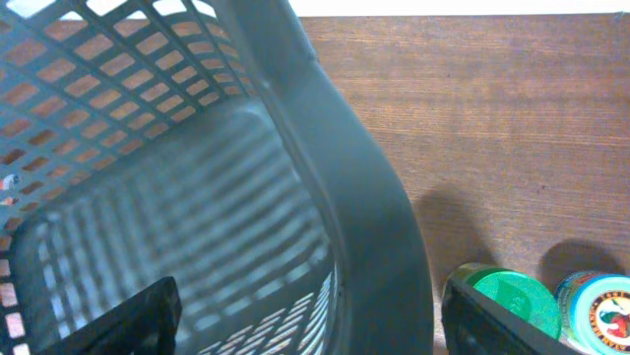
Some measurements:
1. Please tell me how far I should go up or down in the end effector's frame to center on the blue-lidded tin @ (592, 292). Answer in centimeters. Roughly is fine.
13 centimetres down
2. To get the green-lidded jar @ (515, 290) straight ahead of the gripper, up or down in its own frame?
Down
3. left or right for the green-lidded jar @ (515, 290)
Right
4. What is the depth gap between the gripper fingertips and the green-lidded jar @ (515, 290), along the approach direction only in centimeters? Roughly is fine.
11 centimetres
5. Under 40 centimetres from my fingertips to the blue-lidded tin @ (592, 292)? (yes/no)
Yes
